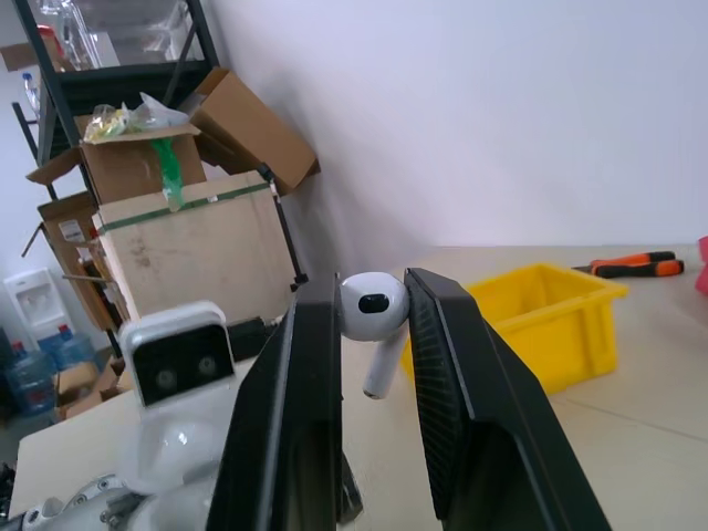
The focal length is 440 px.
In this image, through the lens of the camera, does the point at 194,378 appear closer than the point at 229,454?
No

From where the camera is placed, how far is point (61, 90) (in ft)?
3.473

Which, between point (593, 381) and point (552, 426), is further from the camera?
point (593, 381)

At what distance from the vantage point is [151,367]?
19.7 cm

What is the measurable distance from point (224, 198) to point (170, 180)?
11.9 centimetres

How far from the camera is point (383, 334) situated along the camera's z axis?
0.098m

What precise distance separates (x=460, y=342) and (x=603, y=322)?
363 mm

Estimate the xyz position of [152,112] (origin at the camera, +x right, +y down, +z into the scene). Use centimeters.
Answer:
(-42.0, -33.2, 93.8)

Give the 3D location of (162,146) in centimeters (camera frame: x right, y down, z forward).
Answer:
(-39.3, -25.4, 92.6)

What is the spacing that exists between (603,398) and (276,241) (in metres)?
0.844

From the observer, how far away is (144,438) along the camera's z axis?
18.1 cm

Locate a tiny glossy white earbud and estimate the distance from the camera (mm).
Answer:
(371,312), 97 mm

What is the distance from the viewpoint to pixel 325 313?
0.249 feet

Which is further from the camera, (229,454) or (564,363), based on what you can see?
(564,363)

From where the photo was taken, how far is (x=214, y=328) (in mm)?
208

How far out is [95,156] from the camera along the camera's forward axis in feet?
2.950

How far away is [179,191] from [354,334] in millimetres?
937

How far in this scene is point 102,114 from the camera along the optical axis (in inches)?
37.41
